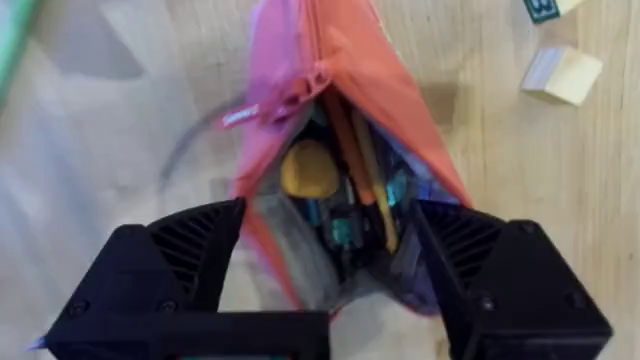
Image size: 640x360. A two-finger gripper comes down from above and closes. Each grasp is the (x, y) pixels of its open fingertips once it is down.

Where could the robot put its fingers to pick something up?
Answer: [[504, 66], [590, 95]]

